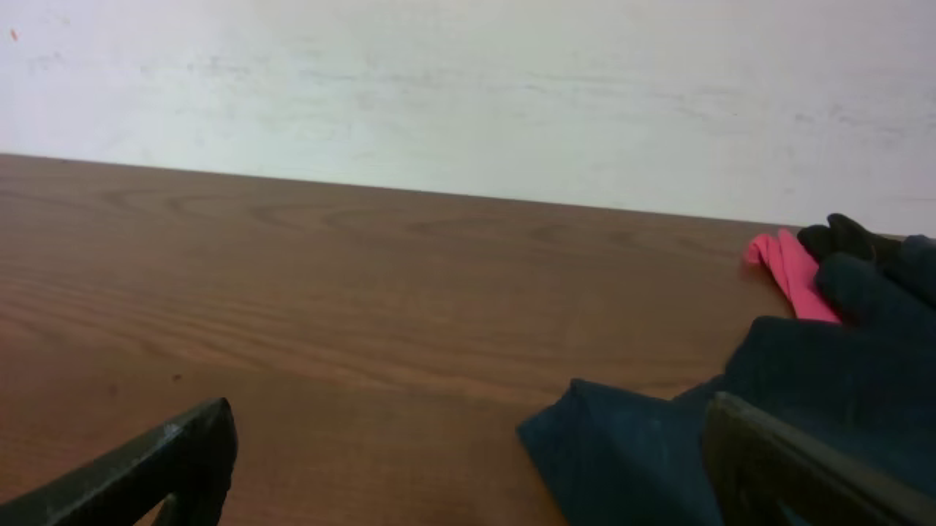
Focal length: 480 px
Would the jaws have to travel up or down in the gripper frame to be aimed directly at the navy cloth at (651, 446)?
down

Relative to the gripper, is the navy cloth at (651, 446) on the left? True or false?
false

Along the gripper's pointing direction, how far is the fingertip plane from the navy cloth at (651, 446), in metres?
around 0.127 m

